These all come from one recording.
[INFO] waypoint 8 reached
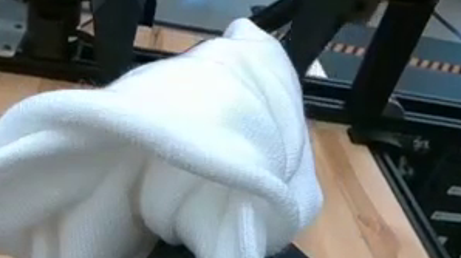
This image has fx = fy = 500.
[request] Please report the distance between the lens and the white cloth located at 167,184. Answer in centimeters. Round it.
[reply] about 9cm
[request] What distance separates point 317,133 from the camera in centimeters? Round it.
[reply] about 58cm
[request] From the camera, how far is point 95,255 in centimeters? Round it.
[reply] about 10cm
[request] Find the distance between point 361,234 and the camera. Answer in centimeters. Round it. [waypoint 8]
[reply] about 45cm
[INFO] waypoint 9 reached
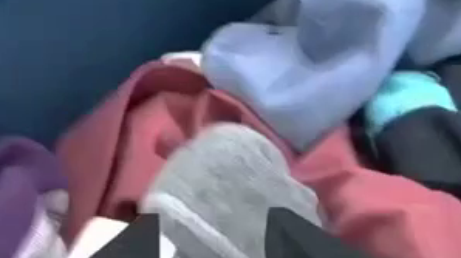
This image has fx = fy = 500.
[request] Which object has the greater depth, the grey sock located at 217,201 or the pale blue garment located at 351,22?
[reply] the pale blue garment
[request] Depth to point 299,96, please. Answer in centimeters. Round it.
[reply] about 21cm
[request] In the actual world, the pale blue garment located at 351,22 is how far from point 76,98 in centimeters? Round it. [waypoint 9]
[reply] about 12cm
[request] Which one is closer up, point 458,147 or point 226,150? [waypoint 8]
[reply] point 226,150
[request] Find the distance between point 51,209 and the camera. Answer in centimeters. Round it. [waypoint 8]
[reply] about 10cm
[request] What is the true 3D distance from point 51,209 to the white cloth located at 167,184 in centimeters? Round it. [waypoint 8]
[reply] about 3cm
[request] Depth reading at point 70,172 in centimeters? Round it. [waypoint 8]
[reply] about 10cm
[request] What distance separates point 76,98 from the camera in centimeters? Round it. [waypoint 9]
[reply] about 22cm
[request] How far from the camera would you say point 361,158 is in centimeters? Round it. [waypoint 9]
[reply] about 21cm
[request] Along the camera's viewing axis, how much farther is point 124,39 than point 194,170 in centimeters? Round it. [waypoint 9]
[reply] about 7cm
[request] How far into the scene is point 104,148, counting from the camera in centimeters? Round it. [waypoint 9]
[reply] about 21cm
